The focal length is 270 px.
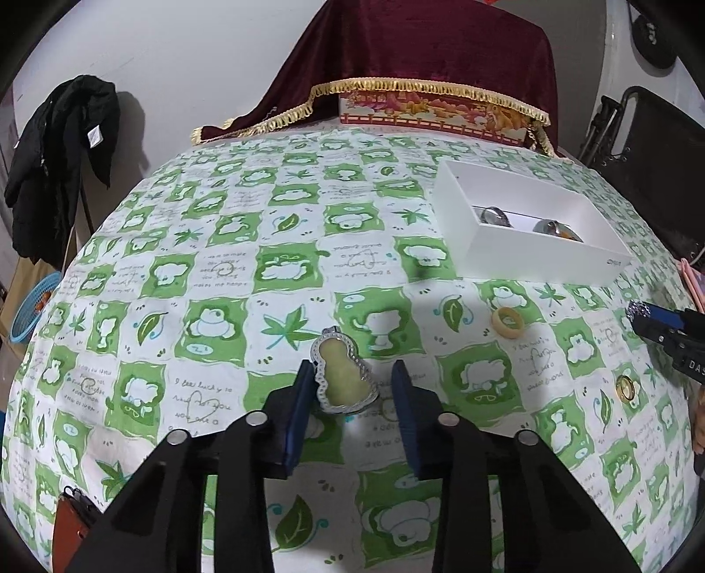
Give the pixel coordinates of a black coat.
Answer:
(56, 167)

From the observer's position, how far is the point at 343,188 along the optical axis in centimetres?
23.8

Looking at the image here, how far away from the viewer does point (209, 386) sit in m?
0.114

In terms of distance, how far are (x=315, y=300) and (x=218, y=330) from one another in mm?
58

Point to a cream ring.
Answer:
(508, 323)

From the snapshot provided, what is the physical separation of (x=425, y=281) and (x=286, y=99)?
43.2 cm

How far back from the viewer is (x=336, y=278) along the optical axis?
0.162 metres

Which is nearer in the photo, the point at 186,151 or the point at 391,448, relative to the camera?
the point at 391,448

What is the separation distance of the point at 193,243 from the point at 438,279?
18.4cm

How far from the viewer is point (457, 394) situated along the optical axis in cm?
11.9

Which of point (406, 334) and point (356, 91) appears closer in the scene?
point (406, 334)

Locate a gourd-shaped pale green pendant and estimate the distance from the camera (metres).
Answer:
[344,379], 0.115 metres

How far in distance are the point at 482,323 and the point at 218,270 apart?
17.2 centimetres

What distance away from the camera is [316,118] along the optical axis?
452 millimetres

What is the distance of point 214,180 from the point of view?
0.259m

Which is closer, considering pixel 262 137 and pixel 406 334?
pixel 406 334

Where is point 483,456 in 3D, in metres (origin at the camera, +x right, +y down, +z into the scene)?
(0.035, 0.042, 0.058)

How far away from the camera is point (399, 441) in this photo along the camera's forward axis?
0.343 ft

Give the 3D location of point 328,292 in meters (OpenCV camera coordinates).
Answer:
(-0.014, -0.004, 0.155)

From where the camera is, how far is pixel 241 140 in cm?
35.5
